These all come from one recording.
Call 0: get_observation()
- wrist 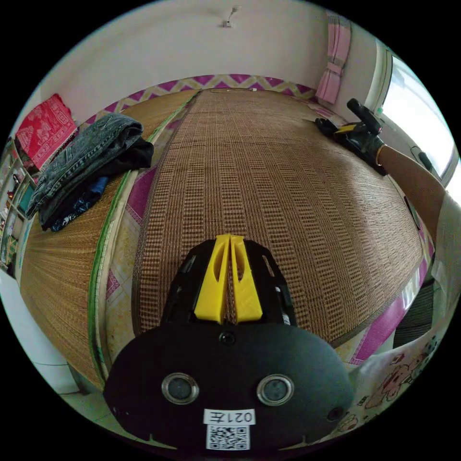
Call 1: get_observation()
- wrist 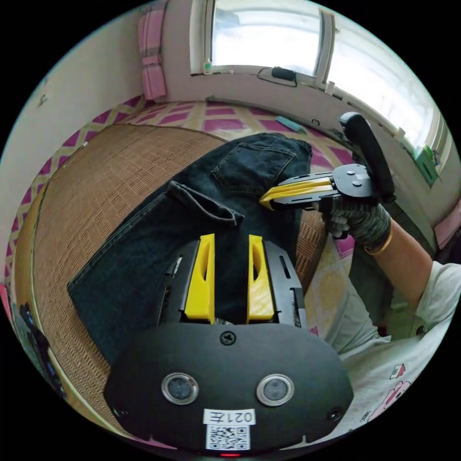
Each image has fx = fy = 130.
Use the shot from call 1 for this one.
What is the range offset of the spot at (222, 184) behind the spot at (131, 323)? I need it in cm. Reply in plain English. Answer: 12.0cm.
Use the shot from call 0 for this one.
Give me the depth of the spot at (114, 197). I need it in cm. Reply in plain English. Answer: About 21.4cm from the camera.
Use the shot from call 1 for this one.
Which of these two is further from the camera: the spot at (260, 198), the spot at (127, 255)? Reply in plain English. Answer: The spot at (260, 198) sits farther back.
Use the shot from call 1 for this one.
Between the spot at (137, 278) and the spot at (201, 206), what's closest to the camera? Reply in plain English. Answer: The spot at (137, 278), by the look of it.
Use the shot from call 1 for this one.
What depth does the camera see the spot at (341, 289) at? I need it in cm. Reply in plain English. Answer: It's roughly 18.3cm from the lens.
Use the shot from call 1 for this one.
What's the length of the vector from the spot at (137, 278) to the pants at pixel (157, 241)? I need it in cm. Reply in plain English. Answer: Around 6.7cm, point to point.
